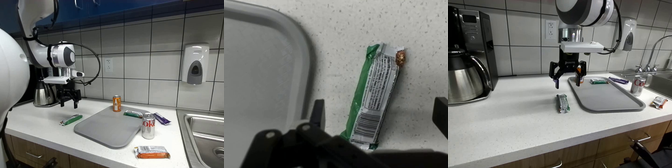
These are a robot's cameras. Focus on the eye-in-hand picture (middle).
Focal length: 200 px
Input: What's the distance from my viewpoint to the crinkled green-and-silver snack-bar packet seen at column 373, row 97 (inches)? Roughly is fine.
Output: 9 inches or so.
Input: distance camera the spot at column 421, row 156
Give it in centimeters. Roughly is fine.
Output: Its depth is about 9 centimeters.
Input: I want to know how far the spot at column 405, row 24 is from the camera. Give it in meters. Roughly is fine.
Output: It's roughly 0.23 meters from the lens.
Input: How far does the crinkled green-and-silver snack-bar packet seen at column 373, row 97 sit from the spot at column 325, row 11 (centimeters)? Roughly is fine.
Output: Approximately 11 centimeters.
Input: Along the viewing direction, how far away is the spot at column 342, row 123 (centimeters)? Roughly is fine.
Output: About 27 centimeters.
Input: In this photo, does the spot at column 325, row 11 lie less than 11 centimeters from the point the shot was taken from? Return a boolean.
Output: False
